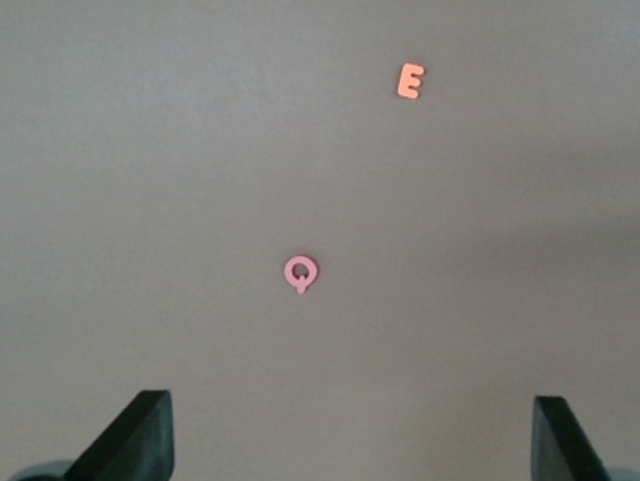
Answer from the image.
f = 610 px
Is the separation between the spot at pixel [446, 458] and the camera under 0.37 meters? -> no
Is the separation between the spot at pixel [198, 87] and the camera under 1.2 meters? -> yes
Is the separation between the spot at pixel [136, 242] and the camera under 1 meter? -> yes
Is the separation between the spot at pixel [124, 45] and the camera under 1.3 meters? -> yes
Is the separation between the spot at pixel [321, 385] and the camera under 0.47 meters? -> no
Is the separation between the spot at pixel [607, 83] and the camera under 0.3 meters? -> no
